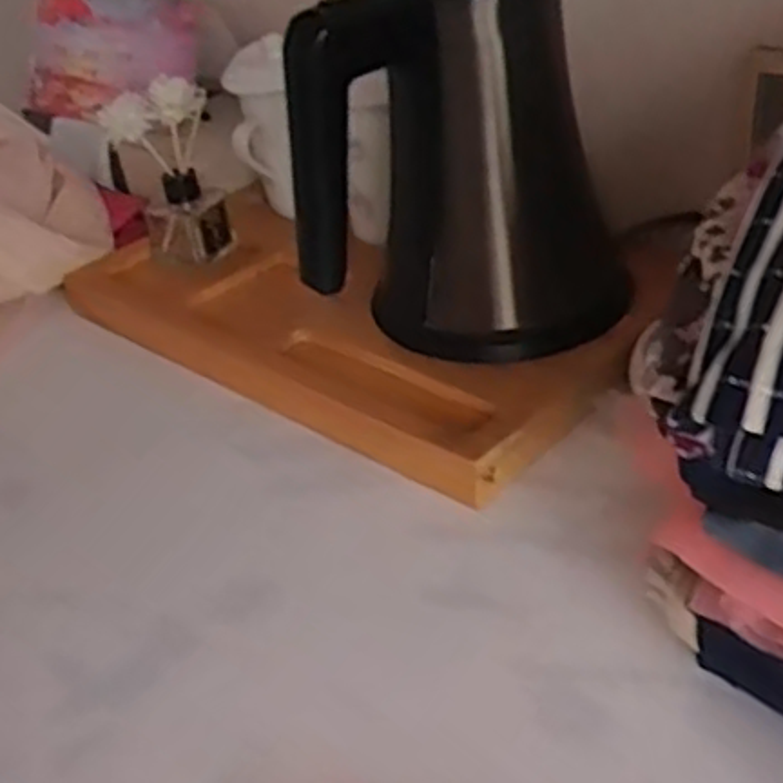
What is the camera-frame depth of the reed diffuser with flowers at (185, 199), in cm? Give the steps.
Edges: (147, 86), (224, 255)
Physical size across the line of sight ≈ 12.7 cm
Apparent size = √((224 - 147)² + (255 - 86)²) = 186 px
Focal length ≈ 1020 px
Distance = focal length × physical size / apparent size = 1020 × 12.7 / 186 = 69.6 cm
